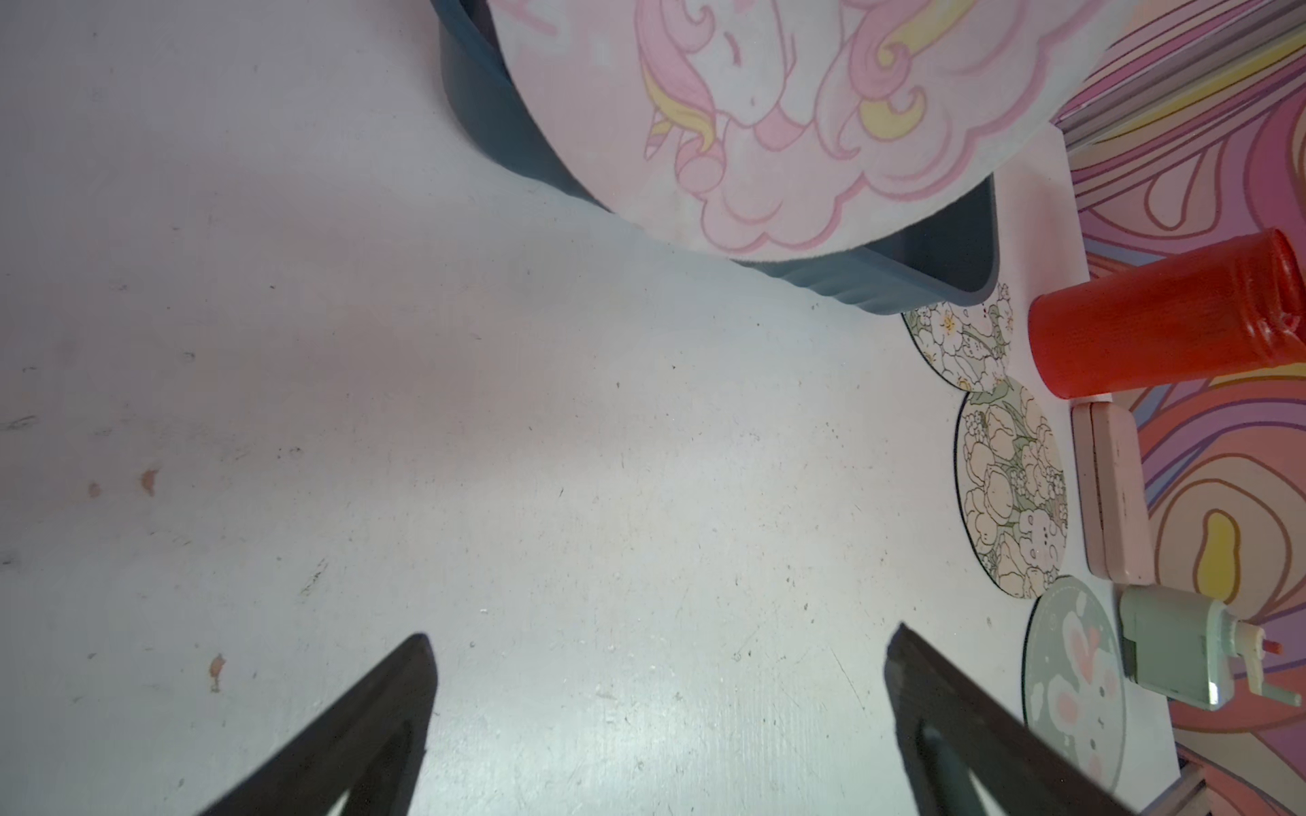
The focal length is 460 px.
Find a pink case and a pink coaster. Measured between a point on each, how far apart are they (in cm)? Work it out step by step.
Pink case: pixel (1109, 460), depth ≈ 44.3 cm
Pink coaster: pixel (773, 128), depth ≈ 14.9 cm
Difference across the image ≈ 42.5 cm
Depth difference = 44.3 - 14.9 = 29.4 cm
Total distance = √(difference across the image² + depth difference²) = √(42.5² + 29.4²) = 51.7 cm
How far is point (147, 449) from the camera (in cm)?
15.2
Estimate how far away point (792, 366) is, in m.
0.297
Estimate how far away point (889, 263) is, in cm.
24.4
